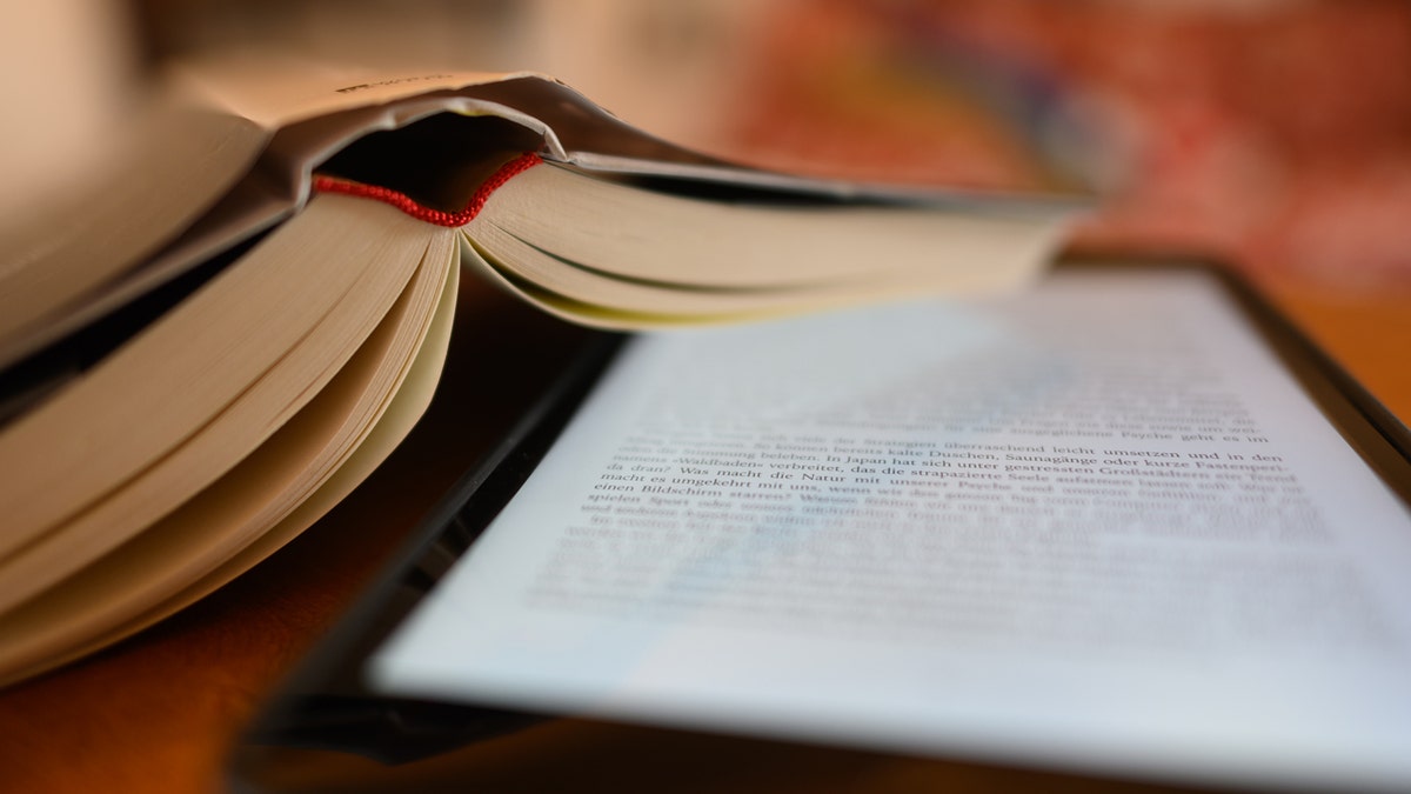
What's the z-distance of the red stitched binding at pixel (421, 208) from the camera? (in centimetres) 14.2 centimetres.
What's the z-distance of the surface at (654, 668) from the camera? (in centimetres) 11.8 centimetres.
What's the z-distance of the surface at (97, 631) from the camera? (in centimetres) 13.4 centimetres.
What's the z-distance of the surface at (1252, 674) from the camera? (in centimetres) 11.3 centimetres.
What's the z-distance of the surface at (322, 218) from the camera? (in centimetres) 13.6 centimetres.
How distant is the surface at (322, 218) from the red stitched binding at pixel (421, 208)? (in centimetres) 1.2 centimetres.
Estimate the true distance between the surface at (654, 668) and the surface at (97, 631). (in centimetres) 6.6 centimetres.
